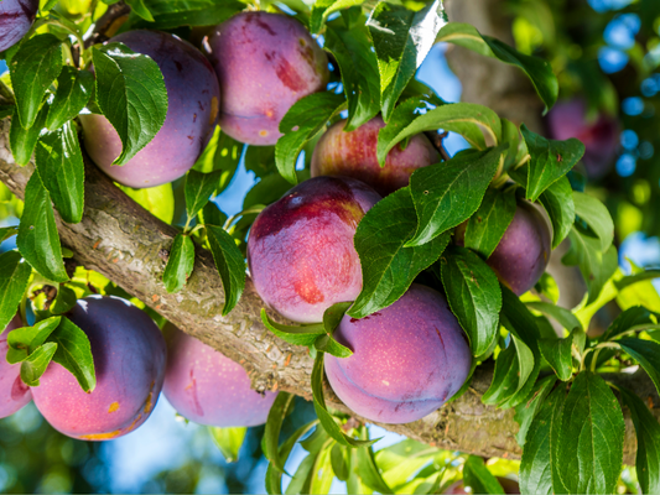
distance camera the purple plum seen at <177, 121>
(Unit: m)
It's roughly 0.305 m from the lens.
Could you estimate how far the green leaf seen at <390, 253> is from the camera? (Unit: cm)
Somewhere near 27.0 cm.
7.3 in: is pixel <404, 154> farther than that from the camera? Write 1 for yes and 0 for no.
1
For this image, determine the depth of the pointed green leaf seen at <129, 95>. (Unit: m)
It's roughly 0.273 m from the lens.
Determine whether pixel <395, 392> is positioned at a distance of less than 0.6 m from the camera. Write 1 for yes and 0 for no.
1
